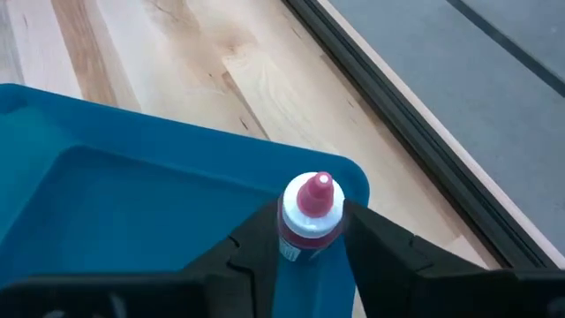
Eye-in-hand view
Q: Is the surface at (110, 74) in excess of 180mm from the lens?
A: Yes.
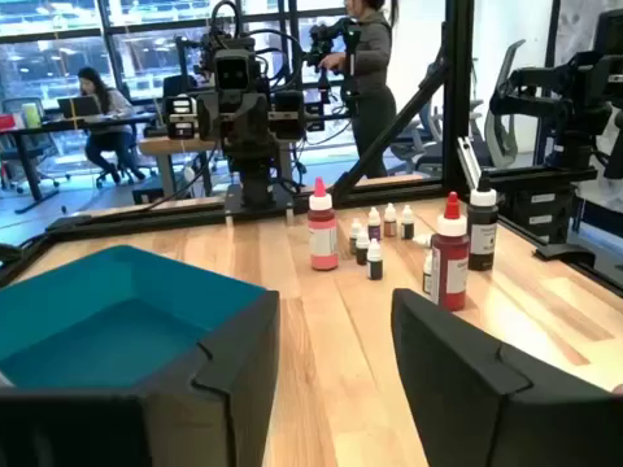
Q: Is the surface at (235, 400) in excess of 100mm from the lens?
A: No.
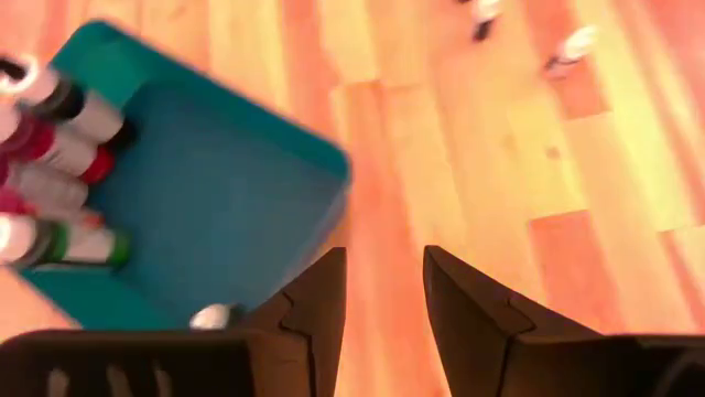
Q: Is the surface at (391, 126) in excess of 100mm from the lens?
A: Yes.
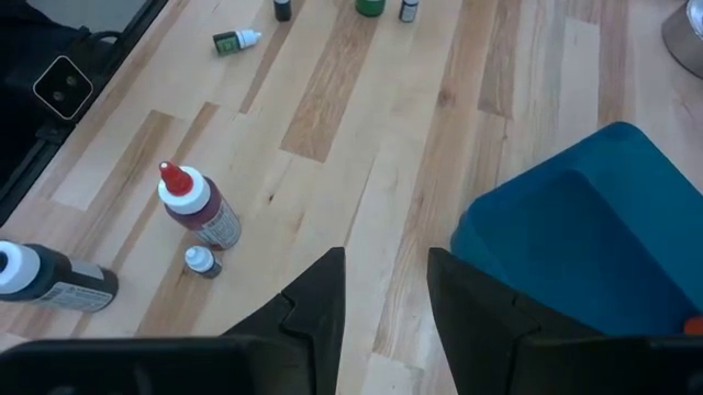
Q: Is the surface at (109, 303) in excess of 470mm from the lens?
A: No.
